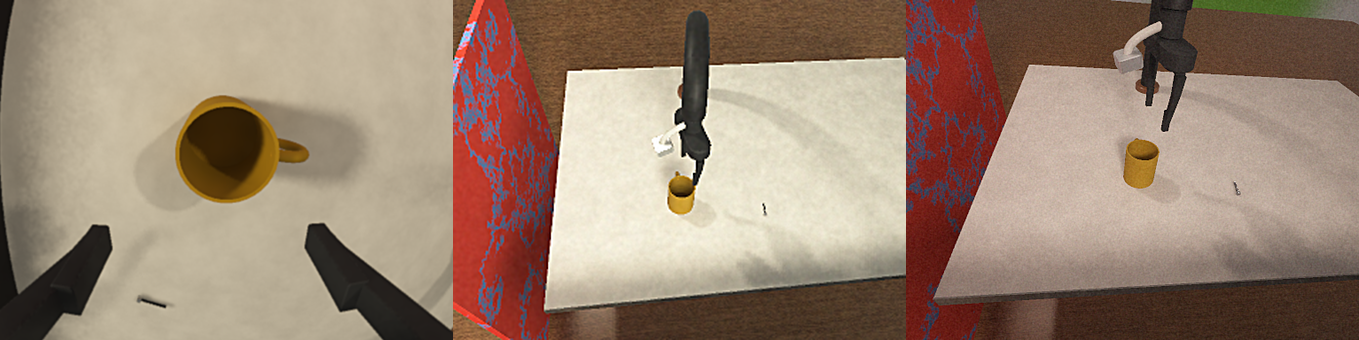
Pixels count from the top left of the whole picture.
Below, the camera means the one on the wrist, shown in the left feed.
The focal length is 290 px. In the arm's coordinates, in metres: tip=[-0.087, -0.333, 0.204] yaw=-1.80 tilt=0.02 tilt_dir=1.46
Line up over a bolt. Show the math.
Bolt: at (150, 302)
Going straight down, the gripper lands at: (209, 144)
Offset right in the image ≈ -0.078 m
Offset up in the image ≈ -0.219 m
Image right, in the arm's axes = (cos(yaw), sin(yaw)) = (cos(-1.80), sin(-1.80)) = (-0.227, -0.974)
Image up, in the arm's axes = (-sin(yaw), cos(yaw)) = (0.974, -0.227)
Move = offset right × image right + offset up × image up = -0.078 × (-0.227, -0.974) + (-0.219) × (0.974, -0.227) = (-0.196, 0.126) m
Goal = tip + move = (-0.087, -0.333) + (-0.196, 0.126) = (-0.283, -0.207) m
Distance to move = √((-0.196)² + 0.126²) = 0.233 m
Already lined up (within 0.02 m)? 0.233 ≥ 0.02, so no
